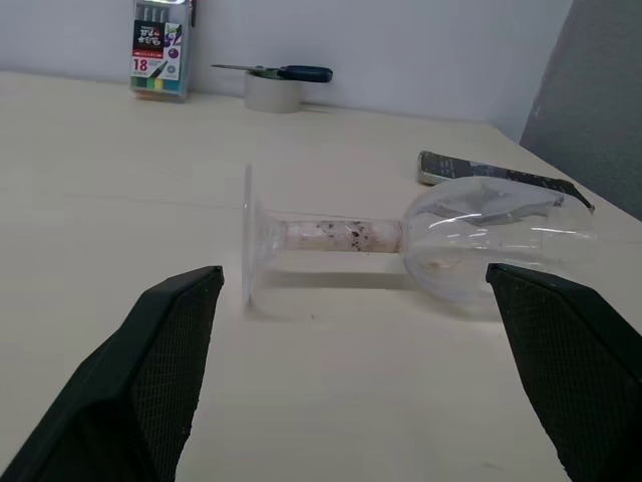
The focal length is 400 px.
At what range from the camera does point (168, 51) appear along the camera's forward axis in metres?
0.537

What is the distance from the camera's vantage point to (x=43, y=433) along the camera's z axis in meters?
0.054

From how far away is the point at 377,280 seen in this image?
0.230 meters

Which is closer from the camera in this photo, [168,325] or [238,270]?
[168,325]

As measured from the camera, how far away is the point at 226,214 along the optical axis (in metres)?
0.281

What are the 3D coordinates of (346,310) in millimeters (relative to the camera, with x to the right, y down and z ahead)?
(16, 35, 205)

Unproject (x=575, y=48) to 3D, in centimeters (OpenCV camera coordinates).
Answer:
(39.4, -29.5, 59.5)

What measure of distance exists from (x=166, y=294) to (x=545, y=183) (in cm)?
44.5

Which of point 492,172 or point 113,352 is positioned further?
point 492,172

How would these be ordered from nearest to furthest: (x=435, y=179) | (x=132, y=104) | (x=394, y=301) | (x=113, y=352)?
(x=113, y=352) → (x=394, y=301) → (x=435, y=179) → (x=132, y=104)

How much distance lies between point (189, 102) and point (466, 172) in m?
0.393

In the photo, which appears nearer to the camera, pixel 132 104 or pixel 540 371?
pixel 540 371

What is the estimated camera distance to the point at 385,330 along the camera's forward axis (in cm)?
19.6

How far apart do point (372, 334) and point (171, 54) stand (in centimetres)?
51.1

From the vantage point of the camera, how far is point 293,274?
22.6 cm

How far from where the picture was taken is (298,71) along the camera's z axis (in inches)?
22.24

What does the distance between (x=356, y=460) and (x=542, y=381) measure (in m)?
0.079

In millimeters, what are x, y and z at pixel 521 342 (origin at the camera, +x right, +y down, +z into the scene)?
(46, 22, 88)

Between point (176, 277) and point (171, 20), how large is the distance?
0.575 meters

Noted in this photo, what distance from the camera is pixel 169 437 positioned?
0.068 meters

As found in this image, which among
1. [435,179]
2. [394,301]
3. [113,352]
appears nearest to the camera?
[113,352]

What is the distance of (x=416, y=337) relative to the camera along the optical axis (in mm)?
194

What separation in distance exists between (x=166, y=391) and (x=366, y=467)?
0.093 meters
